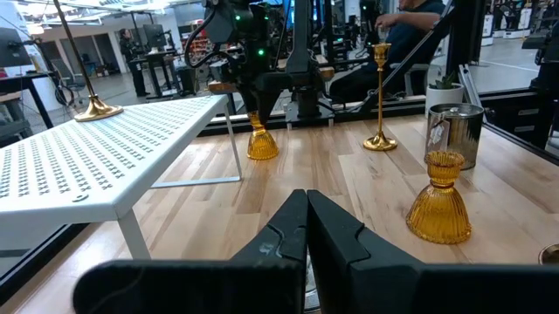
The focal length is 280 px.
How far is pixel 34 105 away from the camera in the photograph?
3598 mm

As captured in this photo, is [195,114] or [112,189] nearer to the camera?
[112,189]

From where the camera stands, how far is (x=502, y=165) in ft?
1.521

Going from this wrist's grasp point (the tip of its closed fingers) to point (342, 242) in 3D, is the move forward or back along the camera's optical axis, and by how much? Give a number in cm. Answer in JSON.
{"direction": "back", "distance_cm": 4.3}

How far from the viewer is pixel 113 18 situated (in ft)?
12.643

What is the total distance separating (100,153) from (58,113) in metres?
4.576

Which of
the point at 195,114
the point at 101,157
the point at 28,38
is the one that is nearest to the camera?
the point at 101,157

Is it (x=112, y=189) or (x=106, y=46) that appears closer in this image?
(x=112, y=189)

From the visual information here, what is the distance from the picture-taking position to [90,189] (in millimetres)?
204

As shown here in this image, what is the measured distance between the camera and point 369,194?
1.406 feet

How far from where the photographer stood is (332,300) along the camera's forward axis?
72 millimetres

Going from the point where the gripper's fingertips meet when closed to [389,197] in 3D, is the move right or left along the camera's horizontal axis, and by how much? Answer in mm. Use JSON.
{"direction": "right", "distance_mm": 149}

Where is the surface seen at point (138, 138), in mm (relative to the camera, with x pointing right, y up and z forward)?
(-155, 23, 305)

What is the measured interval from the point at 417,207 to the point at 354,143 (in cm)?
30.0

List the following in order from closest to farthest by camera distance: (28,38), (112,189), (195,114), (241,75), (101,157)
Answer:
(112,189), (101,157), (195,114), (241,75), (28,38)

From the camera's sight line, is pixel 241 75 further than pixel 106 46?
No

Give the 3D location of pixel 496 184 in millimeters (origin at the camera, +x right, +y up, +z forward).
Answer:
(319, -37, 415)

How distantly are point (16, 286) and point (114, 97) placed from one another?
13.414 feet

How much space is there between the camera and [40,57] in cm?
383.3

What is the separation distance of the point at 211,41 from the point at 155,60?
4.050 meters

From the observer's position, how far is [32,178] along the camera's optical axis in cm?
23.9

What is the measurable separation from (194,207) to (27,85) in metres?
4.461

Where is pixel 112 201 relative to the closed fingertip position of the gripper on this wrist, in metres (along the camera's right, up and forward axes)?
(-0.121, -0.009, 0.074)

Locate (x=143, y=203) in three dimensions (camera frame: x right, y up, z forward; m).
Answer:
(-0.246, -0.079, 0.503)

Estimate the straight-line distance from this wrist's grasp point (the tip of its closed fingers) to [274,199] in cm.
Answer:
35.4

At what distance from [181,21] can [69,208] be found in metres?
4.342

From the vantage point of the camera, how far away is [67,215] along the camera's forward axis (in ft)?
0.611
